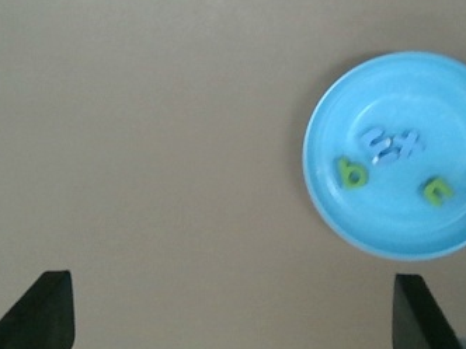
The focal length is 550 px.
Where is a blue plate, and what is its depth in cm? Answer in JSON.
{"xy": [410, 146], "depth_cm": 52.9}
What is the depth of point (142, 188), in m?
0.58
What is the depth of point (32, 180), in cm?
59.5
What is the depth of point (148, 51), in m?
0.56
